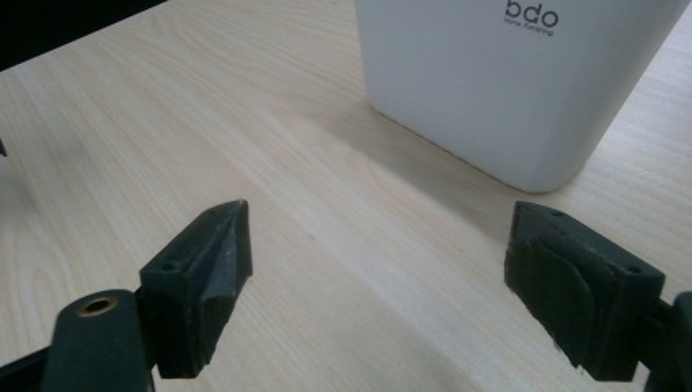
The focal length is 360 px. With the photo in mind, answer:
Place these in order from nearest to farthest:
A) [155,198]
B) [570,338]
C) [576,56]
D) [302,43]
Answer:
[570,338]
[576,56]
[155,198]
[302,43]

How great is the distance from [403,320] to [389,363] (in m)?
0.020

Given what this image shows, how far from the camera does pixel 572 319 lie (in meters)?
0.074

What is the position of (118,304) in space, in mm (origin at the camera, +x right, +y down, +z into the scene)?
(-40, 19, 61)

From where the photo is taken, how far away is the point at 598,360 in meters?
0.068

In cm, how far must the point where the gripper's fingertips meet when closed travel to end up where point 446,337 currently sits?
8.0

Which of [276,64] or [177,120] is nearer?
[177,120]

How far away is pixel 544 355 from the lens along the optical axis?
0.148 metres

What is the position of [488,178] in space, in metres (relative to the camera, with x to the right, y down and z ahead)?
(0.083, -0.010, 0.206)

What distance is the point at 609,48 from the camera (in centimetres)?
12.2

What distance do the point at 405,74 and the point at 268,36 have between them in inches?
7.47

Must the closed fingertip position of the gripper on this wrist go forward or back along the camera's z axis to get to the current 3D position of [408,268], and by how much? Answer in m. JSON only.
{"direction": "forward", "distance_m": 0.066}

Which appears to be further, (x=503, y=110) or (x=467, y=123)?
(x=467, y=123)

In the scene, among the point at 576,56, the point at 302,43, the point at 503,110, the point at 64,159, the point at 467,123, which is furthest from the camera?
the point at 302,43

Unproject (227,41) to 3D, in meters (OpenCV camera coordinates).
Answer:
(-0.113, -0.148, 0.339)

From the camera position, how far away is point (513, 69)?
0.488 ft

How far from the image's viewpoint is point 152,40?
359 mm

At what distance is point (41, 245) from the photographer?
0.213 meters

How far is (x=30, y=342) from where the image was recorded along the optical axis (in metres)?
0.177

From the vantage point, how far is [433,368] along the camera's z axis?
5.88 inches

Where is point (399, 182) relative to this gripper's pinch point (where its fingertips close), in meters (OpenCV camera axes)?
(0.023, -0.015, 0.099)

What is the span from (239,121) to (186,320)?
21.8 centimetres

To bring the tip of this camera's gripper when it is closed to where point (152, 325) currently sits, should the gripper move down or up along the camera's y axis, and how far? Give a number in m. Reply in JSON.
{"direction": "down", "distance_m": 0.017}

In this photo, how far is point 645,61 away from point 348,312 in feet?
0.533

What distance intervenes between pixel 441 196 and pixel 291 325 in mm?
107

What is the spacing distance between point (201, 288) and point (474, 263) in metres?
0.142
